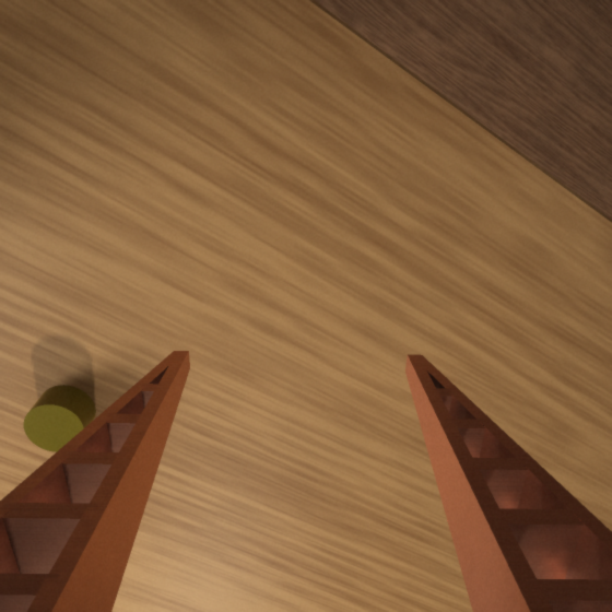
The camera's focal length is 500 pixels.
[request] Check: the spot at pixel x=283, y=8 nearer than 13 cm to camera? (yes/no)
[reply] No.
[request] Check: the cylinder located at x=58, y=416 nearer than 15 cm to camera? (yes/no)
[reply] No.
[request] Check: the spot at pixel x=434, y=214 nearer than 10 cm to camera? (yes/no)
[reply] No.
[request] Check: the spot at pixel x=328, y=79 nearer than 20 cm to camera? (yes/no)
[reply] No.
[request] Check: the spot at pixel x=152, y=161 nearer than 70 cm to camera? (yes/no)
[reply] Yes.
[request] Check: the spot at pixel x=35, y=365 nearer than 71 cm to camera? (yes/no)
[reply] Yes.
